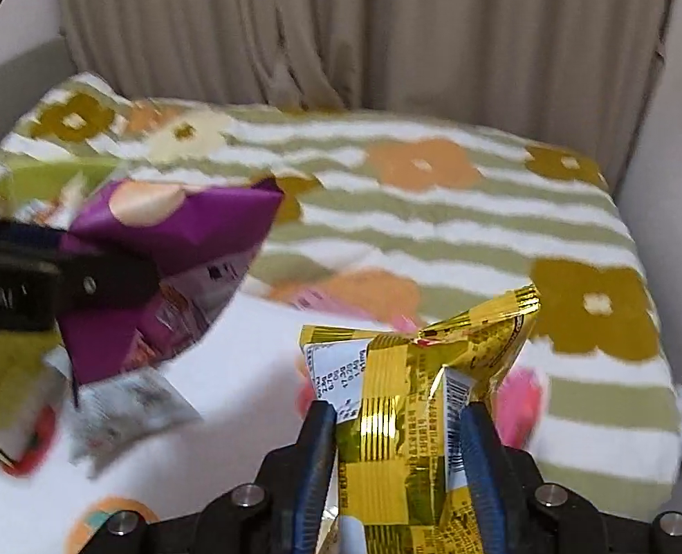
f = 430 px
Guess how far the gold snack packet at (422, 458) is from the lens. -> 108 mm
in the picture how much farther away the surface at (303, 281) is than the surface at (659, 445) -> 289 mm
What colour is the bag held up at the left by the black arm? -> Mostly purple
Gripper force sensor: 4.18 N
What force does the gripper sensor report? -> The gripper force sensor reports 4.18 N.
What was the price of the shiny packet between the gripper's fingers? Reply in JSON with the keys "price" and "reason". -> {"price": null, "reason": "The price can't be told from the photo."}
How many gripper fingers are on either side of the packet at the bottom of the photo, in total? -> Two fingers
